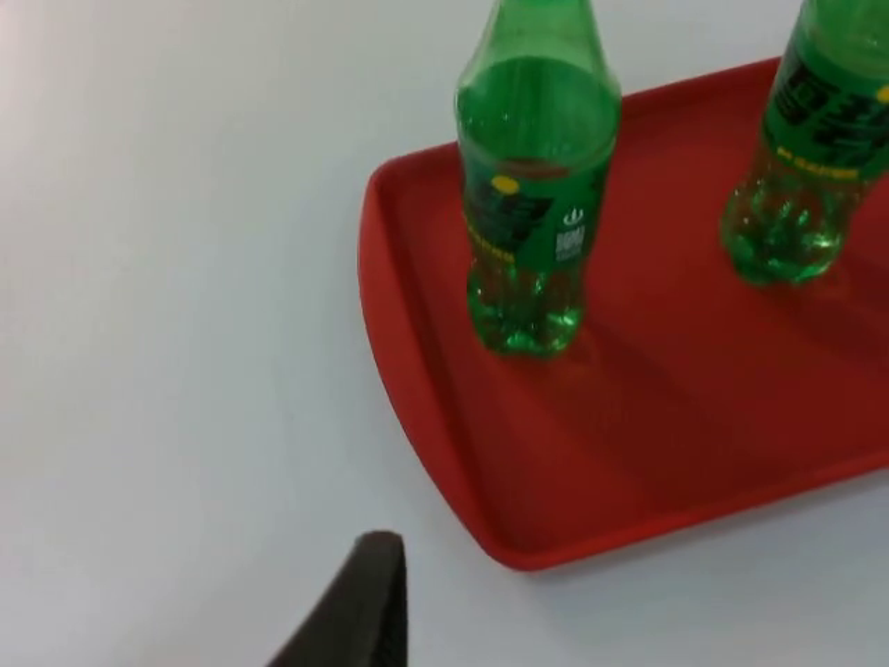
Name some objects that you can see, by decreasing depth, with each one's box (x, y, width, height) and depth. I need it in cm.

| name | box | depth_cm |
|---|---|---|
| red tray | [358, 61, 531, 509] | 42.7 |
| green plastic bottle | [721, 0, 168, 285] | 35.2 |
| green plastic bottle | [456, 0, 165, 356] | 29.7 |

